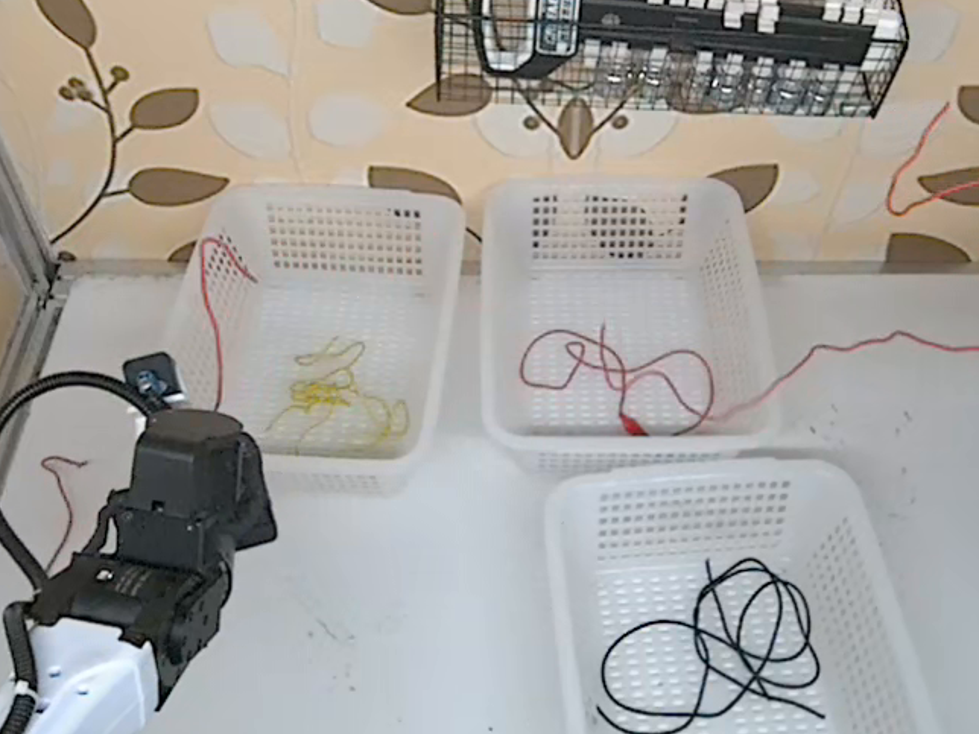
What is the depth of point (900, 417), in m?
1.09
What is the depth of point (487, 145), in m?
1.14
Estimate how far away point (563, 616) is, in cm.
85.7
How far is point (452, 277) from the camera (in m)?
1.08
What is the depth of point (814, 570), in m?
0.96
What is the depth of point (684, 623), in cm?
94.7
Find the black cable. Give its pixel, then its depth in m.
(745, 637), 0.933 m
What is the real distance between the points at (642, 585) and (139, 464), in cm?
49.6
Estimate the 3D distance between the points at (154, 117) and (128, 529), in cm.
59.7
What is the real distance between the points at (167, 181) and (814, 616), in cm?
77.2
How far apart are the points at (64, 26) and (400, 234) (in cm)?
37.2
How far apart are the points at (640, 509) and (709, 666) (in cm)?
13.9
